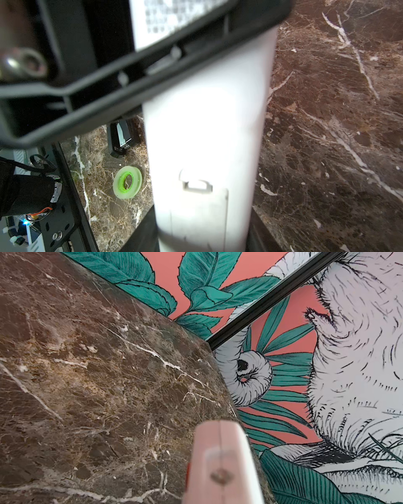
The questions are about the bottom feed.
From where the picture was taken, the spot at <384, 277> is about 67 centimeters away.
The front-to-back separation from the spot at <4, 337> back to the spot at <345, 499> is 33 centimeters.
The camera sees the spot at <271, 450> at a depth of 75 centimeters.
Comparing how far the spot at <354, 359> and the spot at <156, 380> are from the camera, the farther is the spot at <354, 359>.
